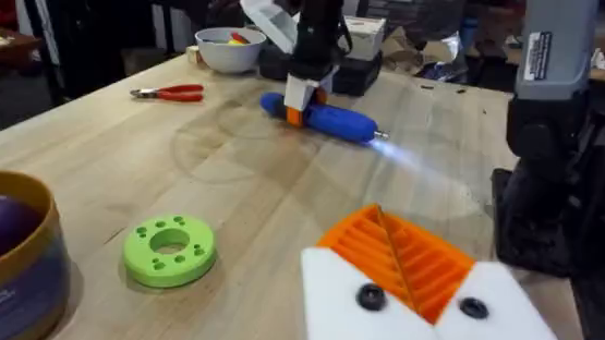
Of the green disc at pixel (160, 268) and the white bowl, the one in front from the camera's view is the green disc.
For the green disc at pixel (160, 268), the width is 84 mm.
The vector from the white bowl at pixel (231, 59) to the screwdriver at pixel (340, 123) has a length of 333 mm.
